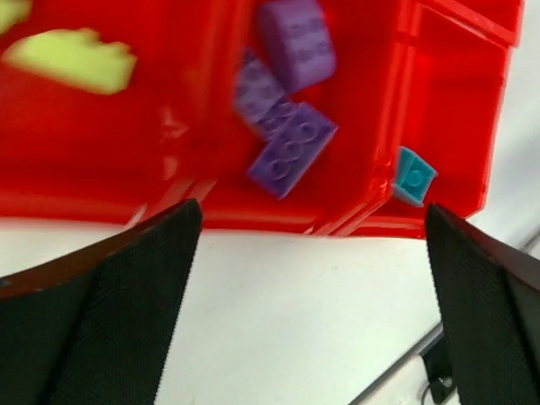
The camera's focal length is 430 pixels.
Query: Is the yellow lego seen at [71, 57] under 6 centimeters wide?
Result: Yes.
Query: If the robot picked up the yellow lego seen at [71, 57] and set it down at the square teal brick seen at [415, 176], would the object move farther from the camera or closer to the camera?
Result: Farther.
Query: Across the image, toward the square teal brick seen at [415, 176], which way does the yellow lego seen at [71, 57] need to go? Left or right?
Result: Right.
Query: Someone wants to drag the purple brick seen at [258, 90] to the square teal brick seen at [415, 176]. Do they drag it right or left in the picture?
Result: Right.
